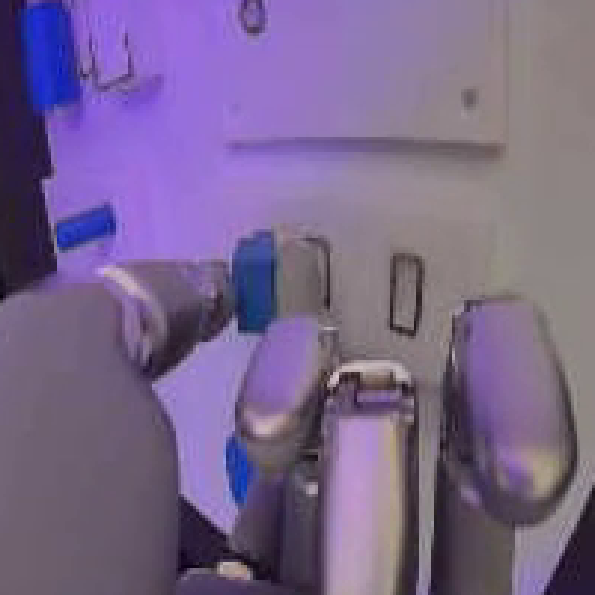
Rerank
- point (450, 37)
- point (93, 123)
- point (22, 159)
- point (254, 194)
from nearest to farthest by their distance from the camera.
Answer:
point (450, 37) < point (254, 194) < point (93, 123) < point (22, 159)

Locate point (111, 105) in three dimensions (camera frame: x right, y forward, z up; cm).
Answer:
(-11.1, 22.4, 9.9)

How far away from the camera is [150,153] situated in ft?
0.69

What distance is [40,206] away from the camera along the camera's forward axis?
34.8cm

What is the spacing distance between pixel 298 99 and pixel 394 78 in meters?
0.04

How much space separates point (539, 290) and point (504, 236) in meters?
0.02

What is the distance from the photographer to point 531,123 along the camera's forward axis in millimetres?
107

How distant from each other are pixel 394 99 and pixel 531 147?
0.142ft

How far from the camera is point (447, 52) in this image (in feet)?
0.36

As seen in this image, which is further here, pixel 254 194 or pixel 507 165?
pixel 254 194

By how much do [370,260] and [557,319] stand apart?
0.216ft

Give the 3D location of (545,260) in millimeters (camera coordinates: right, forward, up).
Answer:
(77, 115, 10)

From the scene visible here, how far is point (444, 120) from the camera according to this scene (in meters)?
0.12

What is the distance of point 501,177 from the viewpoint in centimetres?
11.7

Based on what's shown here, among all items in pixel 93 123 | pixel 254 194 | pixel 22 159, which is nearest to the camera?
pixel 254 194

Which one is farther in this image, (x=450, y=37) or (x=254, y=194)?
(x=254, y=194)

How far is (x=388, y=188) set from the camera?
138mm

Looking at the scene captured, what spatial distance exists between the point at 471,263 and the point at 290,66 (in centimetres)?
8.3

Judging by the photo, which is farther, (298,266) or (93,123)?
(93,123)

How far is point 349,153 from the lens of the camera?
0.474ft

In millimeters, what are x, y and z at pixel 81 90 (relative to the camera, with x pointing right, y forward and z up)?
(-142, 238, 118)

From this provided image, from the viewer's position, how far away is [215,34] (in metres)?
0.16

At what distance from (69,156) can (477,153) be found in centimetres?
28.0
